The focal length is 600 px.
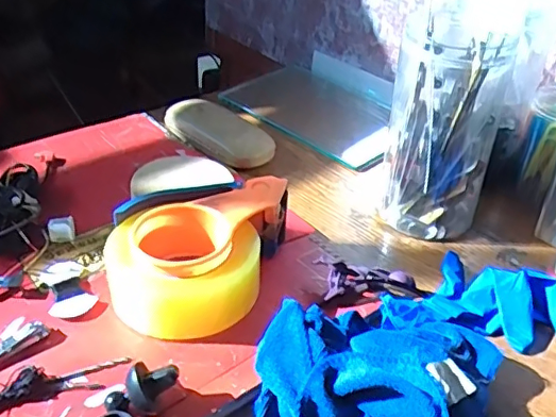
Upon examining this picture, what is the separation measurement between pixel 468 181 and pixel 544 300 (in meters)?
0.130

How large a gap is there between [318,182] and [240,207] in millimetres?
190

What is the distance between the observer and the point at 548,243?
59.2cm

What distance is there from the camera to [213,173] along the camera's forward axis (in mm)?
605

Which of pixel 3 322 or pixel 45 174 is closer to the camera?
pixel 3 322

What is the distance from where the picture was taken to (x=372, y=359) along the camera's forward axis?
37.7 cm

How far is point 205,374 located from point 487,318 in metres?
0.239

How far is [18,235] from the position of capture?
50.7cm

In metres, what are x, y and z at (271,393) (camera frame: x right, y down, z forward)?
(-0.004, 0.124, 0.400)

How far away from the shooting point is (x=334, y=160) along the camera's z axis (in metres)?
0.714

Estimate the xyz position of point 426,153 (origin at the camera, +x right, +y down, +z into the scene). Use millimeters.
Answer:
(138, -51, 559)

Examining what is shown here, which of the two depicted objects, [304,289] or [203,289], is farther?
[304,289]

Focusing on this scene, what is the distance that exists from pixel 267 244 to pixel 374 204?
0.545ft

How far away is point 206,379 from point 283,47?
63.6 cm

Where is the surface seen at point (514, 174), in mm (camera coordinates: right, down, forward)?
(253, -36, 649)

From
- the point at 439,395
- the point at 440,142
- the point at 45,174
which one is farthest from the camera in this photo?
the point at 45,174

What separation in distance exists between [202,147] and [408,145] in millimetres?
259

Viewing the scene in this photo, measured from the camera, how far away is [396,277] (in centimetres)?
49.7

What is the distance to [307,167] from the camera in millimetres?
696

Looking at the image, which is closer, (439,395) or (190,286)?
(439,395)

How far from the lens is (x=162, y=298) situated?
43.7 cm

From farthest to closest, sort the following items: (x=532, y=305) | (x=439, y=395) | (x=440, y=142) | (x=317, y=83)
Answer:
(x=317, y=83) → (x=440, y=142) → (x=532, y=305) → (x=439, y=395)

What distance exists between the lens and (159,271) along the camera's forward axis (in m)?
0.456
